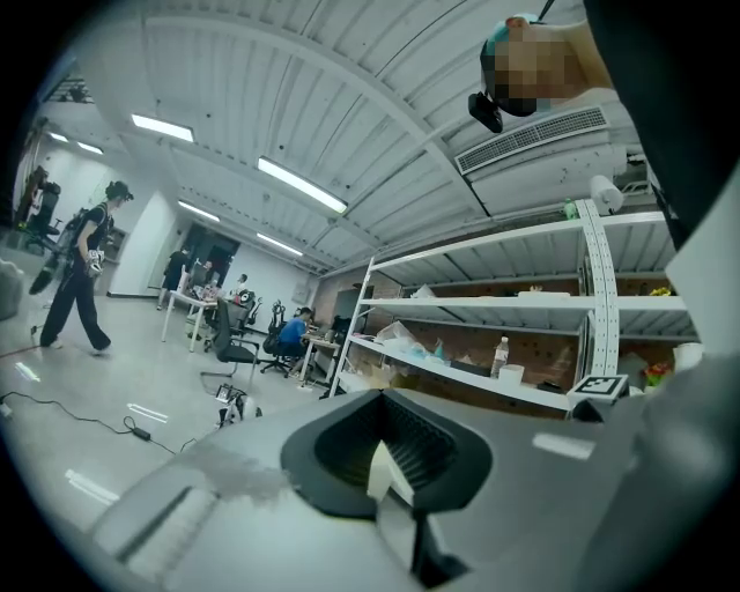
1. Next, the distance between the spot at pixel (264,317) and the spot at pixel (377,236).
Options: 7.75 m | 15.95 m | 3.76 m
3.76 m
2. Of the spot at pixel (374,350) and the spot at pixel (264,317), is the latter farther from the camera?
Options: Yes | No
Yes
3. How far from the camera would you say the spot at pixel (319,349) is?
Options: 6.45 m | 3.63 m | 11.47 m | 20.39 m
3.63 m
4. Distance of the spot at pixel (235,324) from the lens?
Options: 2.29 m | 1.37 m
2.29 m
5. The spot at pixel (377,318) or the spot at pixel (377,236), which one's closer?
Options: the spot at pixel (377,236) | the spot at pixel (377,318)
the spot at pixel (377,318)
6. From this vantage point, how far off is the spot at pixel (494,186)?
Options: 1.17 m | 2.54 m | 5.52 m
1.17 m
